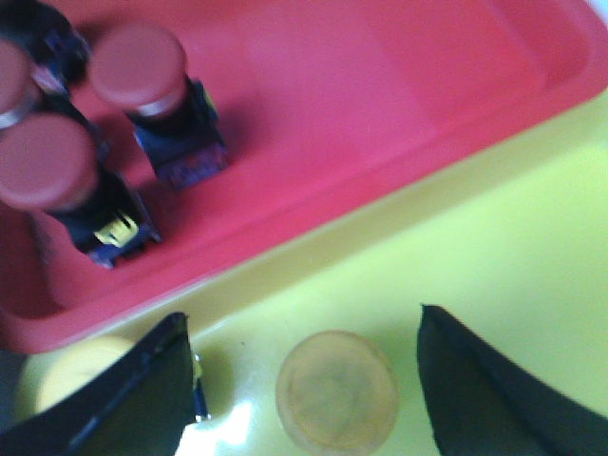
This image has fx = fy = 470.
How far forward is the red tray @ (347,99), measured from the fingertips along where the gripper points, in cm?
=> The fingertips would come level with the red tray @ (347,99) after a forward move of 17.8 cm.
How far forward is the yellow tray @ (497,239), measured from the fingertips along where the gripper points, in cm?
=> The fingertips would come level with the yellow tray @ (497,239) after a forward move of 11.9 cm.
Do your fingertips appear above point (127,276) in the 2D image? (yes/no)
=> No.
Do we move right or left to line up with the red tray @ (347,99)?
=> To grasp the red tray @ (347,99), the jaws have to slide right.
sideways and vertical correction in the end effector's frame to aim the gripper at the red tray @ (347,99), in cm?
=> To line the gripper up with the red tray @ (347,99) in its own frame, it should move 2.2 cm right and 4.0 cm up.
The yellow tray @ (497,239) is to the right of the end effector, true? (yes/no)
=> yes
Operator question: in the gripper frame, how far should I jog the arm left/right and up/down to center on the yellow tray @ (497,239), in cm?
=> To center the yellow tray @ (497,239) on the tool axis, the gripper moves 9.4 cm right and 2.2 cm down.
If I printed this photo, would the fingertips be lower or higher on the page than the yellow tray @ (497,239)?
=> In the photo, the fingertips appear lower than the yellow tray @ (497,239).
